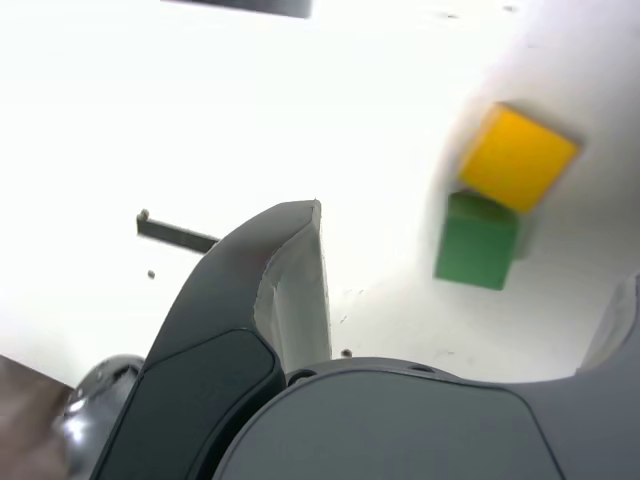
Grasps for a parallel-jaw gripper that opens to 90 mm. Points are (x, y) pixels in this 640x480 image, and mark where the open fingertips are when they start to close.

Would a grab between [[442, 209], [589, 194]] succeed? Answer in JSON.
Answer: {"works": false, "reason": "slips"}

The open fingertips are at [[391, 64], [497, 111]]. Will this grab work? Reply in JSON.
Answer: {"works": false, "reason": "finger_hits_object"}

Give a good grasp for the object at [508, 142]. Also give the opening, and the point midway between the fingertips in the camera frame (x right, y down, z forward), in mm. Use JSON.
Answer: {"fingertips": [[459, 123], [561, 178]], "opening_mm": 64, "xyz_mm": [108, -50, 218]}

